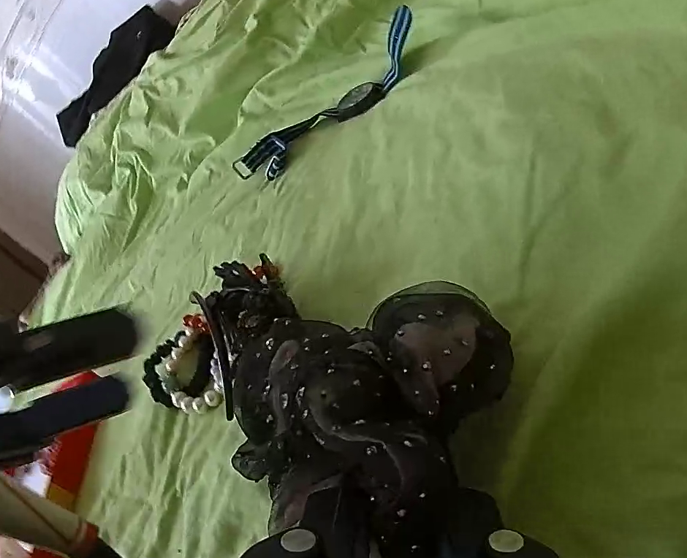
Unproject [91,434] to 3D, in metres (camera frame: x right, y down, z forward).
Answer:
(-0.226, 0.127, 0.333)

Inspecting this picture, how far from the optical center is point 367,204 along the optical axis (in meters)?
0.253

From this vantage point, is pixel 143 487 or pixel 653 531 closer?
pixel 653 531

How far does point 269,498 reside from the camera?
16.6 centimetres

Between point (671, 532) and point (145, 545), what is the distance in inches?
9.79

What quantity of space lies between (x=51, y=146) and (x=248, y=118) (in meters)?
0.899

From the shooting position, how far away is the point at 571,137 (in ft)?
0.551

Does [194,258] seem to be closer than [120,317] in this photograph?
No

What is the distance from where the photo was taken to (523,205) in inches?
6.52

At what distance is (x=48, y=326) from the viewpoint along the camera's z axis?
0.124m

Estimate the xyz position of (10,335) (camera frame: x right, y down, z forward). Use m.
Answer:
(-0.104, 0.013, 0.110)

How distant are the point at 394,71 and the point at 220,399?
11.12 inches

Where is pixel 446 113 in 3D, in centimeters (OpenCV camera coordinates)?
(5.9, -10.1, 25.3)

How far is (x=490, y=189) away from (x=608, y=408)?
11.4 cm

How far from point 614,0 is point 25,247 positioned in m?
1.584

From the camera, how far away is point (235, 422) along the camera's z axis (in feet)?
0.699

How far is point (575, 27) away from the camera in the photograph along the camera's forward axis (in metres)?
0.214

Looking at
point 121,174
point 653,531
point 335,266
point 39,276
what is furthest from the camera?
point 39,276

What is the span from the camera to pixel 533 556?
0.064 meters

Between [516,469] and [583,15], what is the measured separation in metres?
0.261

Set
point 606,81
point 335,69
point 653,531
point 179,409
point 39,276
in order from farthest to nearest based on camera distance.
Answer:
point 39,276 → point 335,69 → point 179,409 → point 606,81 → point 653,531

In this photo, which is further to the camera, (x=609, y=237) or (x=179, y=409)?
(x=179, y=409)

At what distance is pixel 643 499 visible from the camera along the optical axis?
0.079m
